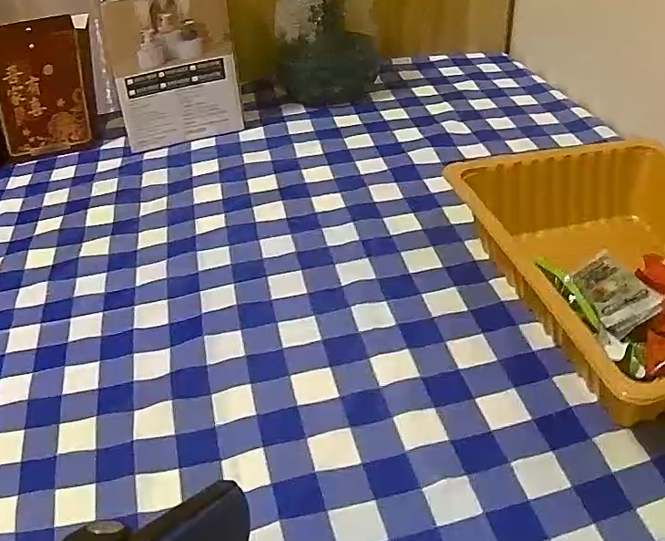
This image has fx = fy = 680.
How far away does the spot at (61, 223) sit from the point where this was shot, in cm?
63.0

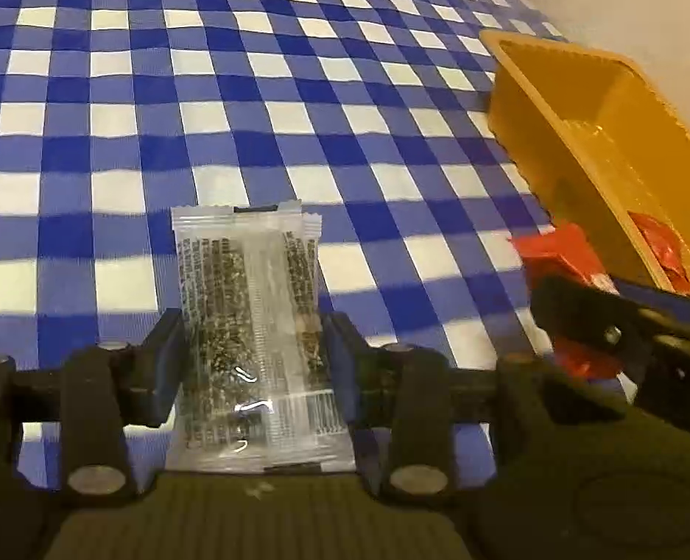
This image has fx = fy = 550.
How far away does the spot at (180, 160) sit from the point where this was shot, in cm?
28.3

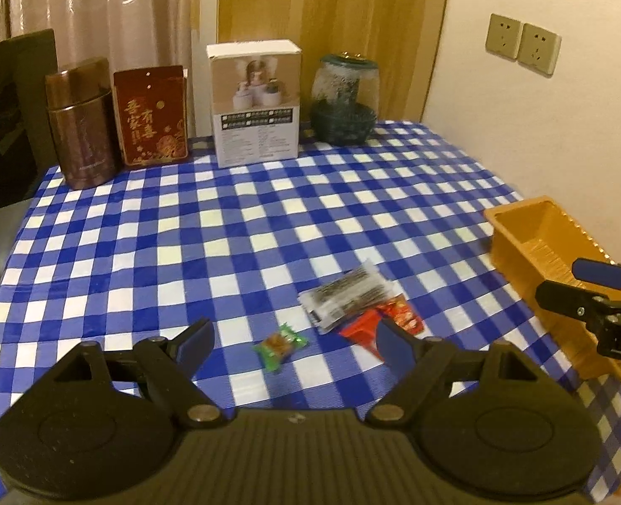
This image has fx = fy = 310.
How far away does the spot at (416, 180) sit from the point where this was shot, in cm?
49.4

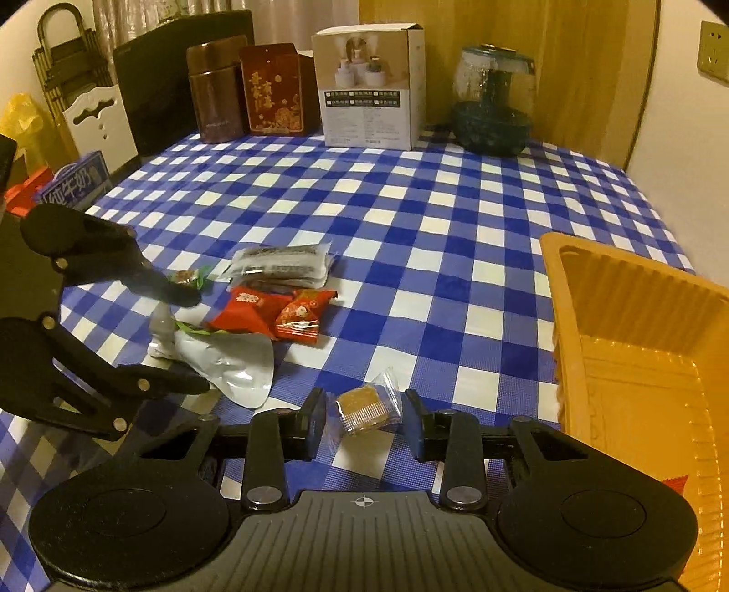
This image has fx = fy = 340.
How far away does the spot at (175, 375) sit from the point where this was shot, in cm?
17.4

